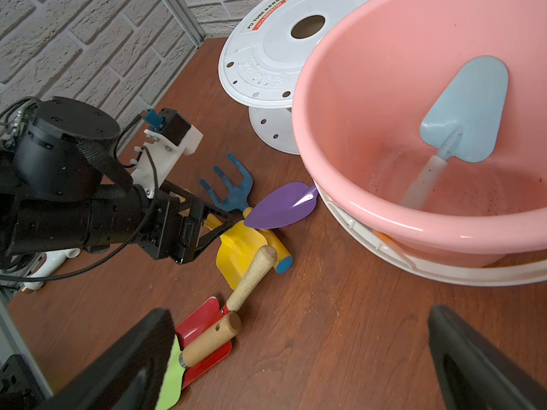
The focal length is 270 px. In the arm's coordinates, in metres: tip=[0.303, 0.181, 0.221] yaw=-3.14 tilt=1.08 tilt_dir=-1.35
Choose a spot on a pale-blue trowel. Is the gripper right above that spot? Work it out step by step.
Pale-blue trowel: pixel (462, 120)
Going straight down, the gripper lands at: (380, 344)
Offset right in the picture ~ 0.113 m
Offset up in the picture ~ 0.173 m
Picture right, in the arm's axes = (cos(yaw), sin(yaw)) = (cos(-3.14), sin(-3.14)) = (-1.000, -0.002)
Picture up, in the arm's axes = (-sin(yaw), cos(yaw)) = (0.002, -1.000)
Move = offset right * picture right + offset up * picture up = 0.113 * (-1.000, -0.002) + 0.173 * (0.002, -1.000) = (-0.113, -0.173) m
Goal = tip + move = (0.303, 0.181) + (-0.113, -0.173) = (0.190, 0.008) m
Length of the move = sqrt((-0.113)**2 + (-0.173)**2) = 0.207 m
Lined up (within 0.02 m)? 0.207 >= 0.02, so no
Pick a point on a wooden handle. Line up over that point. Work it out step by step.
Wooden handle: pixel (225, 329)
Going straight down, the gripper lands at: (380, 344)
Offset right in the picture ~ -0.159 m
Offset up in the picture ~ 0.011 m
Picture right, in the arm's axes = (cos(yaw), sin(yaw)) = (cos(-3.14), sin(-3.14)) = (-1.000, -0.002)
Picture up, in the arm's axes = (-sin(yaw), cos(yaw)) = (0.002, -1.000)
Move = offset right * picture right + offset up * picture up = -0.159 * (-1.000, -0.002) + 0.011 * (0.002, -1.000) = (0.159, -0.011) m
Goal = tip + move = (0.303, 0.181) + (0.159, -0.011) = (0.462, 0.170) m
Length of the move = sqrt(0.159**2 + (-0.011)**2) = 0.159 m
Lined up to begin with (within 0.02 m)? 0.159 >= 0.02, so no
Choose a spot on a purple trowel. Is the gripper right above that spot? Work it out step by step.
Purple trowel: pixel (288, 204)
Going straight down, the gripper lands at: (380, 344)
Offset right in the picture ~ -0.103 m
Offset up in the picture ~ 0.156 m
Picture right, in the arm's axes = (cos(yaw), sin(yaw)) = (cos(-3.14), sin(-3.14)) = (-1.000, -0.002)
Picture up, in the arm's axes = (-sin(yaw), cos(yaw)) = (0.002, -1.000)
Move = offset right * picture right + offset up * picture up = -0.103 * (-1.000, -0.002) + 0.156 * (0.002, -1.000) = (0.103, -0.156) m
Goal = tip + move = (0.303, 0.181) + (0.103, -0.156) = (0.406, 0.025) m
Length of the move = sqrt(0.103**2 + (-0.156)**2) = 0.187 m
Lined up (within 0.02 m)? 0.187 >= 0.02, so no
